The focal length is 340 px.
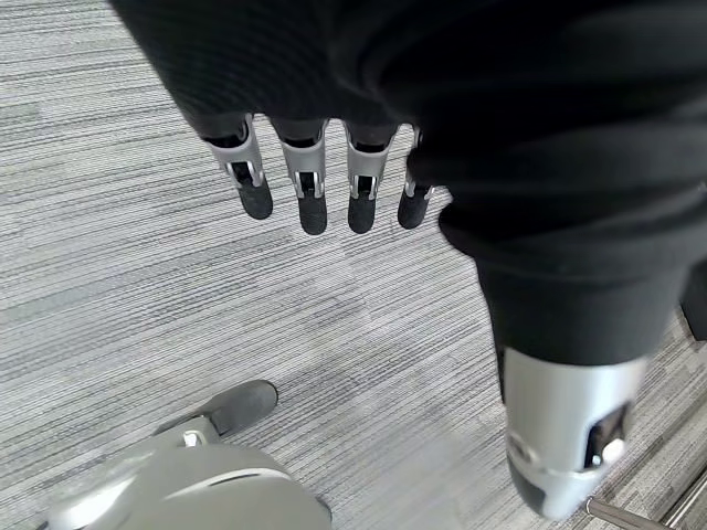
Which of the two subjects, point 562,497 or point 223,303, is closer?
point 562,497

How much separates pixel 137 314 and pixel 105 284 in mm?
61

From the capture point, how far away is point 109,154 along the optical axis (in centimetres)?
53.1

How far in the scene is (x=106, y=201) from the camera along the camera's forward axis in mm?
518

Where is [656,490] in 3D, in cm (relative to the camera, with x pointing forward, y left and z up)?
(77.7, -66.9, -46.7)

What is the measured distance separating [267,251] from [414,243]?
11.15 inches

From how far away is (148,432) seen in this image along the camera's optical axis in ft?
1.59

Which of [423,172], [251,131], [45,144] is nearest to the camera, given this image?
[423,172]

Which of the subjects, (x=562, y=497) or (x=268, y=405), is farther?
(x=268, y=405)

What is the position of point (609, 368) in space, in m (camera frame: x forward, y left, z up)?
(0.060, -0.043, -0.014)

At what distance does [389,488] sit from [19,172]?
2.409 ft

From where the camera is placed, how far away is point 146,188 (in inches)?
21.30

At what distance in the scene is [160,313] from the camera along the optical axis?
1.690 feet

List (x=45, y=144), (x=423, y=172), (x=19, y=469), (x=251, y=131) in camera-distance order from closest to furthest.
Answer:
(x=423, y=172), (x=251, y=131), (x=19, y=469), (x=45, y=144)

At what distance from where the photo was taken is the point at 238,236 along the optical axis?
1.882 ft

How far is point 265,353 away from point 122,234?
0.28 metres

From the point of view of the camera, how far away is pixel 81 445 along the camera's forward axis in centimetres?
46.0

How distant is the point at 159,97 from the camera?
0.57 m

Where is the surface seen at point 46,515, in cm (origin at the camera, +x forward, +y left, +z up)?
(43.8, 40.4, -29.6)

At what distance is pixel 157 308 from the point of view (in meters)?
0.51

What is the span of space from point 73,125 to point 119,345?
1.114ft

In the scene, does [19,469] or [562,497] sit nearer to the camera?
[562,497]

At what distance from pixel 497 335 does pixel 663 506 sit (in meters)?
1.08
